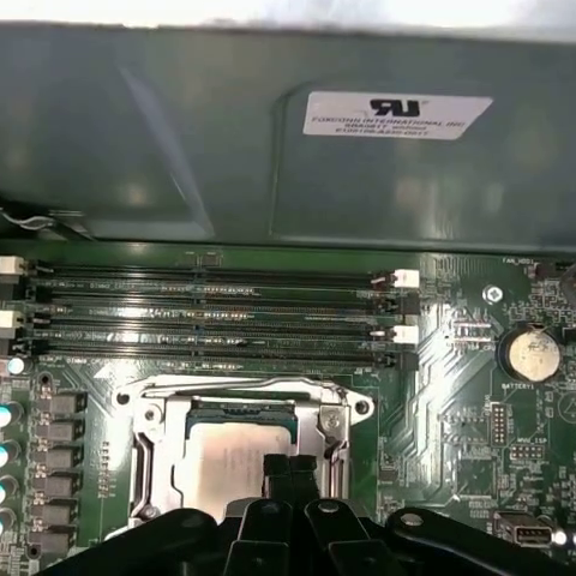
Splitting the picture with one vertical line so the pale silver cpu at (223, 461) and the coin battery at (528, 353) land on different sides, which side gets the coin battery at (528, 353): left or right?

Right

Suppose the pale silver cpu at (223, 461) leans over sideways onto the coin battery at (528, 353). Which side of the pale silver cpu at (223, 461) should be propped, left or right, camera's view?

Right

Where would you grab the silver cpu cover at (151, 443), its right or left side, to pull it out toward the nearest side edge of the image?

Left

